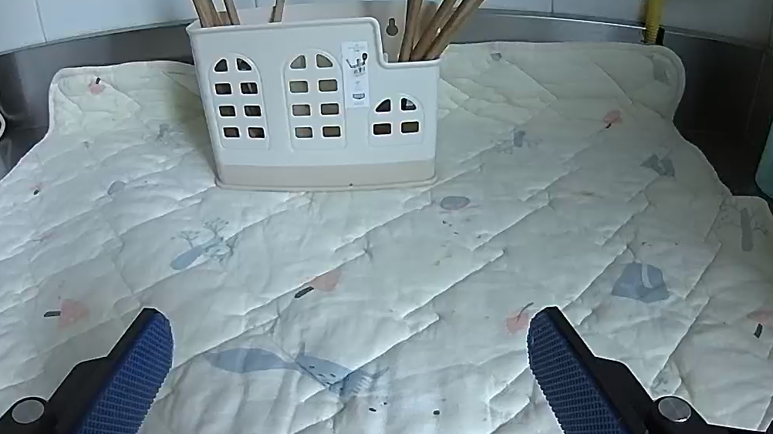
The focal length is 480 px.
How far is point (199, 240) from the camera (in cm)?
34.5
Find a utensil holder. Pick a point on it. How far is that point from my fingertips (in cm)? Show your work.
Where the fingertips would meet: pixel (349, 315), depth ~ 12.9 cm
Utensil holder: pixel (307, 102), depth ~ 35.8 cm
Ahead = object depth - fingertip depth = 35.8 - 12.9 = 22.9 cm
Right of the fingertips ~ -3.0 cm
Down from the fingertips ~ -9.9 cm
Distance = sqrt(ahead**2 + right**2 + down**2) = sqrt(22.9**2 + (-3.0)**2 + (-9.9)**2) = 25.1 cm
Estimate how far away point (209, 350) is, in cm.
25.7
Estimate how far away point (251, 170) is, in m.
0.397
